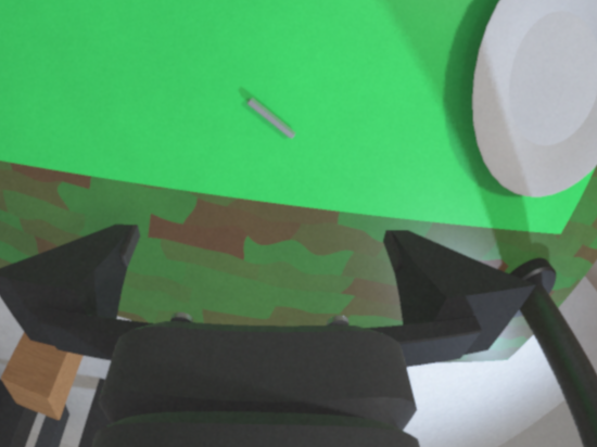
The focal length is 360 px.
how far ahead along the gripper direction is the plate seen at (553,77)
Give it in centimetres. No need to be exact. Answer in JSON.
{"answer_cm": 15}
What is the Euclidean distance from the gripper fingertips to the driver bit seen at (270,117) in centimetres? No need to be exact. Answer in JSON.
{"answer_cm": 14}
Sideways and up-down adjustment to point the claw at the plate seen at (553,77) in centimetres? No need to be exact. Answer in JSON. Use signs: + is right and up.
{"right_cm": 25, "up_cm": 3}
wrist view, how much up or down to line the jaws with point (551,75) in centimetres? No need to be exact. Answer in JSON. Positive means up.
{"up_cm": 4}
